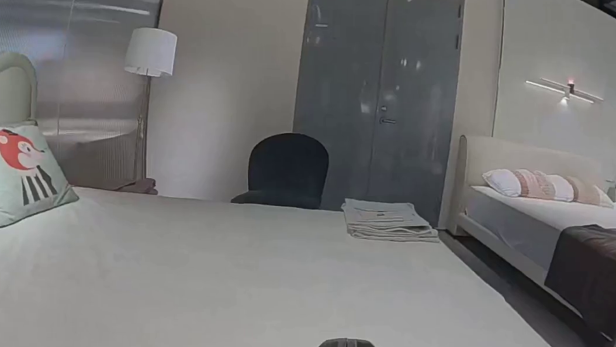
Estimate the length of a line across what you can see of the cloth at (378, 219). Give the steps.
Physical size ≈ 29.5 cm
Edge pixels: (344, 217), (428, 224)
Apparent size = sqrt((428 - 344)^2 + (224 - 217)^2) = 84 px
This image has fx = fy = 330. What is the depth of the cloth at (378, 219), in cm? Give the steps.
Depth = focal length * physical size / apparent size = 330 * 29.5 / 84 = 115.9 cm
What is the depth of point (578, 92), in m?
2.997
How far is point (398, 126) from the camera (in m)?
2.898
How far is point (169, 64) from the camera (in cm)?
195.6
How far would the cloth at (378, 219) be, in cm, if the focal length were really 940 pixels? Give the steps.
Depth = focal length * physical size / apparent size = 940 * 29.5 / 84 = 330.1 cm
